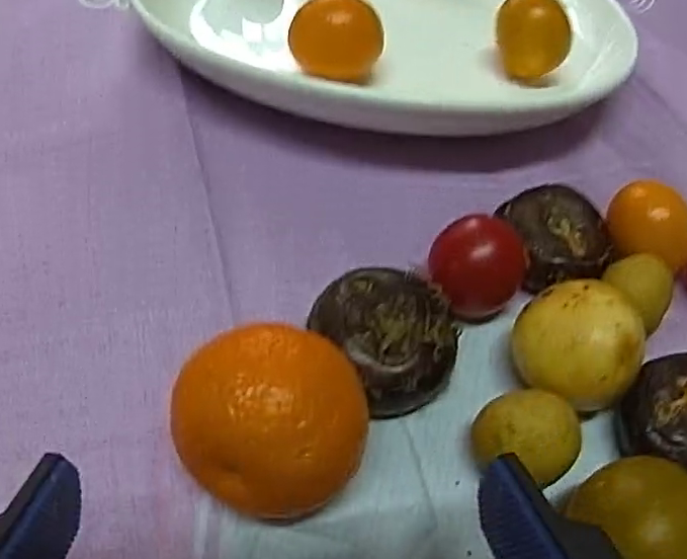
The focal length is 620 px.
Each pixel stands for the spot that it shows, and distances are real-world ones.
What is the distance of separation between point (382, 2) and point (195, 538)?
0.935 ft

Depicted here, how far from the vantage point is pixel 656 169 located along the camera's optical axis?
0.836ft

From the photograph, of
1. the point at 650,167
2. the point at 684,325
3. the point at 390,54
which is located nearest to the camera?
the point at 684,325

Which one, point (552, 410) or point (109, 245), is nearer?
point (552, 410)

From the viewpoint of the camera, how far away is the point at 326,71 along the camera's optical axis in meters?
0.241

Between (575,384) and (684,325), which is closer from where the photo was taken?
(575,384)

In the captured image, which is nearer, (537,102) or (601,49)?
(537,102)

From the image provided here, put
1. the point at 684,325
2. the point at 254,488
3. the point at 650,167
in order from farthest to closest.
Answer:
the point at 650,167
the point at 684,325
the point at 254,488

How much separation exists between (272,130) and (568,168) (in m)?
0.123

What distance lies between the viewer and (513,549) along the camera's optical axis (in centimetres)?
10.0

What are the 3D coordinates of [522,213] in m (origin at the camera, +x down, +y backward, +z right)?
(-0.022, -0.199, 0.059)

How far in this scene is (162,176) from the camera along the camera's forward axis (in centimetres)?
21.6

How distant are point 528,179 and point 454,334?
9.8 cm

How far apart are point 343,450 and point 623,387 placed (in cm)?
8.1

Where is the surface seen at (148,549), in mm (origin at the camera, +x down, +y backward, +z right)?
(65, -135, -46)

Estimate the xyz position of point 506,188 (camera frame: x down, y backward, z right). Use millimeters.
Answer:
(-35, -233, 63)

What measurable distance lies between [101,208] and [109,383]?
0.070 meters

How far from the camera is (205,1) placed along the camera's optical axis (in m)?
0.297

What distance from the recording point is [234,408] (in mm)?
122

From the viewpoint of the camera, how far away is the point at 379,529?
0.147 meters

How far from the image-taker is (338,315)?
165 millimetres

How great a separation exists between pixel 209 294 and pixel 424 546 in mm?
96

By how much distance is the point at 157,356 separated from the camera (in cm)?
17.0
